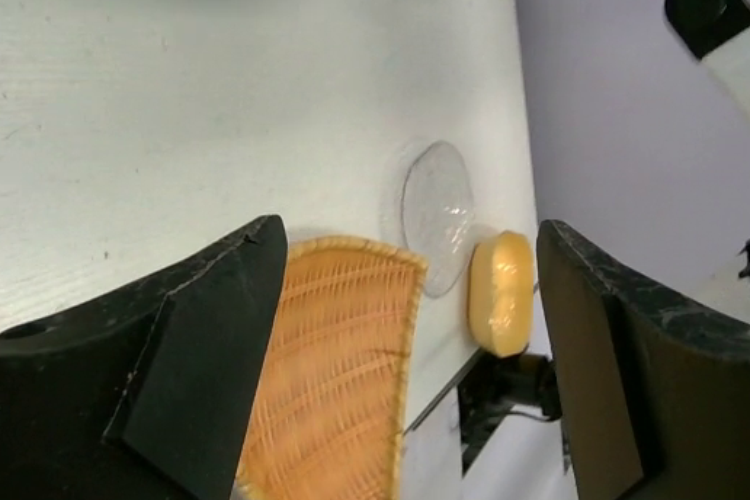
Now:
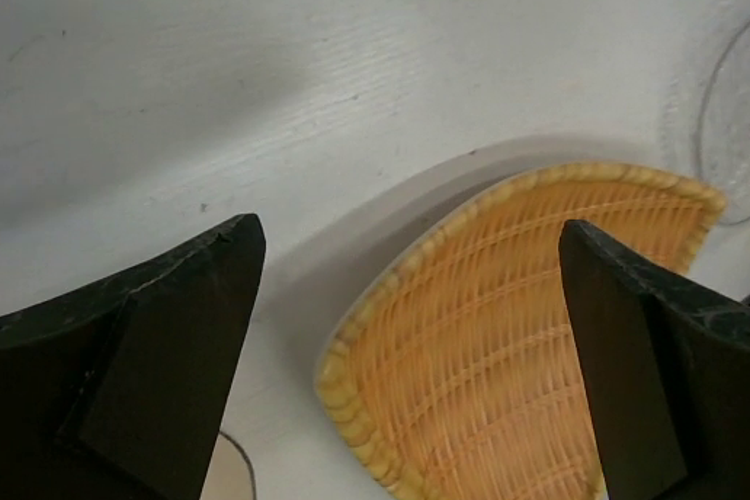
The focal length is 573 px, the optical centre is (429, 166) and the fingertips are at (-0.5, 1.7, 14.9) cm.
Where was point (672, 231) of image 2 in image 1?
[400, 291]
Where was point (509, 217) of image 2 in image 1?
[300, 276]
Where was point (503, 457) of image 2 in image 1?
[317, 488]
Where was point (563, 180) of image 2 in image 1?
[330, 248]
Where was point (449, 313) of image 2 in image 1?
[268, 357]
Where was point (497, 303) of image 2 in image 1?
[296, 353]
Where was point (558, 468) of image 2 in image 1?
[361, 493]
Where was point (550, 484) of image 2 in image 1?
out of view
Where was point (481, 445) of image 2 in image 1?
[300, 477]
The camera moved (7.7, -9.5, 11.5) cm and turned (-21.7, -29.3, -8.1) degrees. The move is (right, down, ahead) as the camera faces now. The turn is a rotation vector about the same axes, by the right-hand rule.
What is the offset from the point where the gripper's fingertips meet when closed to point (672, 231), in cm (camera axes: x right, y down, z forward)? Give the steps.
Same point in image 1: (400, 291)
Lens distortion: small
With the camera's turn undone = (400, 291) rotated by (21.7, 29.3, 8.1) degrees = (712, 86)
Shift in y = 86 - 231 = -145 px
Pixels from centre = 86 - 166 = -80 px
Depth = (focal length * move down - pixels from centre * move ahead) / shift = (573 * (-9.5) - (-80) * 11.5) / (-145) = (-5443.5 - (-920)) / (-145) = -4523.5 / (-145) = 31.2 cm
Right of the camera = (x - centre x) * depth / focal length = (672 - 429) * 31.2 / 573 = 13.2 cm
Down from the camera = (y - centre y) * depth / focal length = (231 - 166) * 31.2 / 573 = 3.5 cm
Offset = (right, down, depth) - fingertips = (13.2, 3.5, 31.2) - (-0.5, 1.7, 14.9) = (13.7, 1.8, 16.3) cm
Is that point where the fingertips would close? no
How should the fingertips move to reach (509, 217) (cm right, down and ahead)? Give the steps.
Same point in image 1: (300, 276)
Lens distortion: small
With the camera's turn undone = (300, 276) rotated by (21.7, 29.3, 8.1) degrees = (604, 54)
Shift in y = 54 - 217 = -163 px
Pixels from centre = 54 - 166 = -112 px
Depth = (focal length * move down - pixels from centre * move ahead) / shift = (573 * (-9.5) - (-112) * 11.5) / (-163) = (-5443.5 - (-1288)) / (-163) = -4155.5 / (-163) = 25.5 cm
Right of the camera = (x - centre x) * depth / focal length = (509 - 429) * 25.5 / 573 = 3.6 cm
Down from the camera = (y - centre y) * depth / focal length = (217 - 166) * 25.5 / 573 = 2.3 cm
Offset = (right, down, depth) - fingertips = (3.6, 2.3, 25.5) - (-0.5, 1.7, 14.9) = (4.1, 0.6, 10.6) cm
Is that point where the fingertips would close? no
